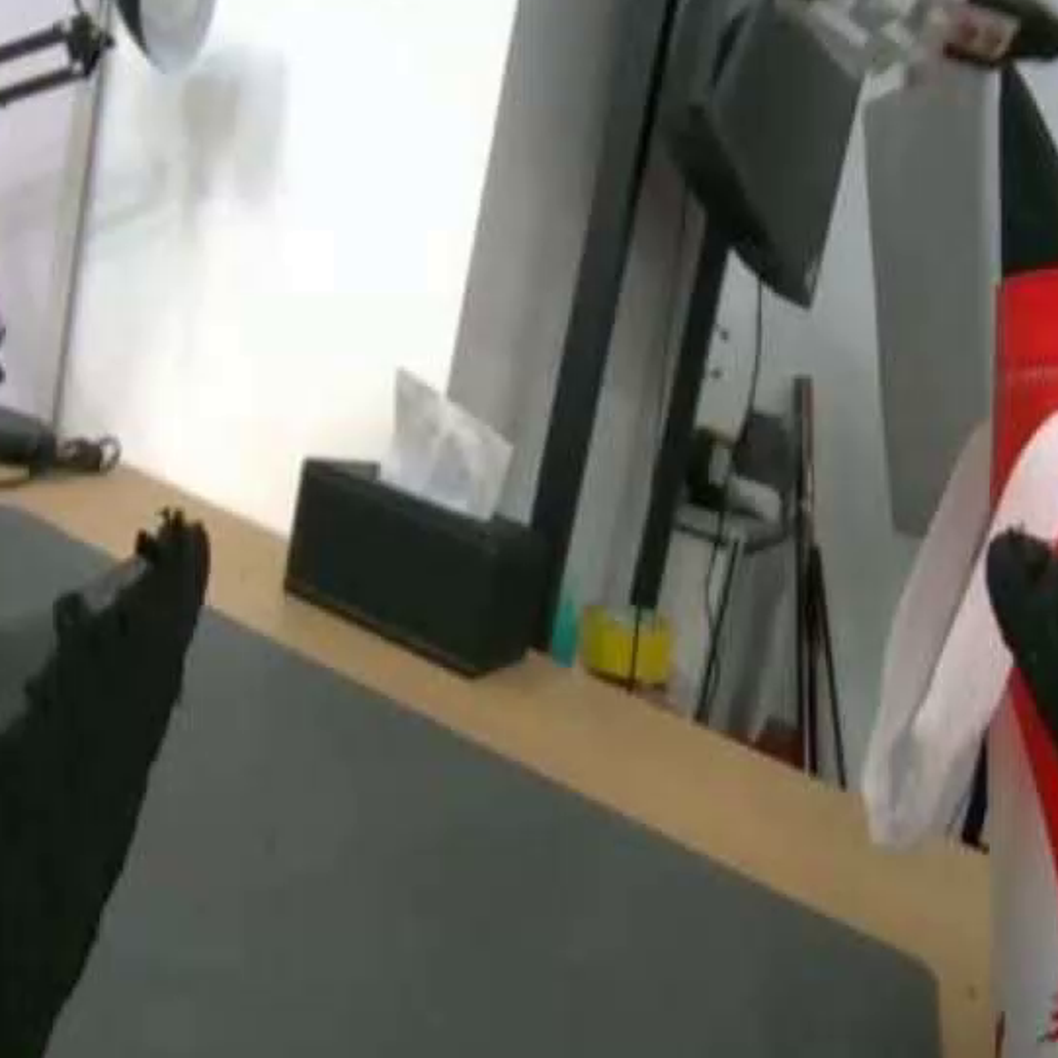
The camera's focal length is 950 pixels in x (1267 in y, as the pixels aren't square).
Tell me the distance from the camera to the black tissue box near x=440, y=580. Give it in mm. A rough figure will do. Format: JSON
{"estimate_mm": 804}
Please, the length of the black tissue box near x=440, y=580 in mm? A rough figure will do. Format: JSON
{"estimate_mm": 236}
